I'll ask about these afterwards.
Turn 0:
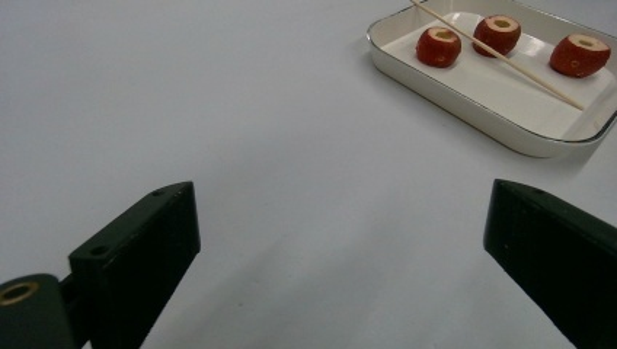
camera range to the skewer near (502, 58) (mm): 218
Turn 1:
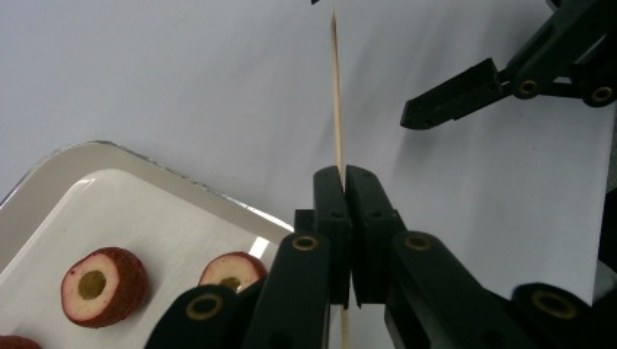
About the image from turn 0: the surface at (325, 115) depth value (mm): 188
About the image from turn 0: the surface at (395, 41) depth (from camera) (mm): 240
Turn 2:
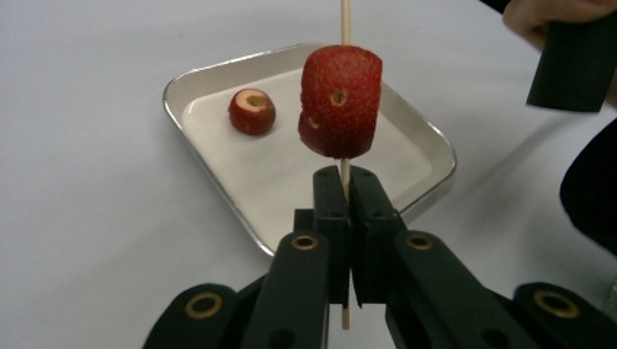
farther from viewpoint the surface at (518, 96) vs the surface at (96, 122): surface at (518, 96)
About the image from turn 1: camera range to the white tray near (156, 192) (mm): 160
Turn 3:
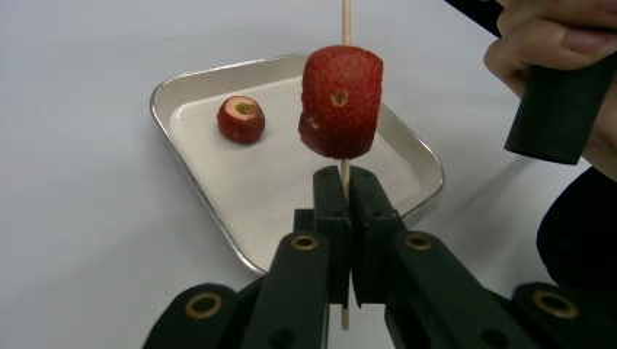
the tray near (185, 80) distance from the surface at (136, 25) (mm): 96
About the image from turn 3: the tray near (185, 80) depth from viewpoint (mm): 200
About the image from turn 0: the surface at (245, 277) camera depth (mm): 126
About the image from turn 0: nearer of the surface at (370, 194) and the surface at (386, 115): surface at (370, 194)
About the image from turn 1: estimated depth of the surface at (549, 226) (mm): 156
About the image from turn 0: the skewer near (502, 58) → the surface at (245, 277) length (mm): 221
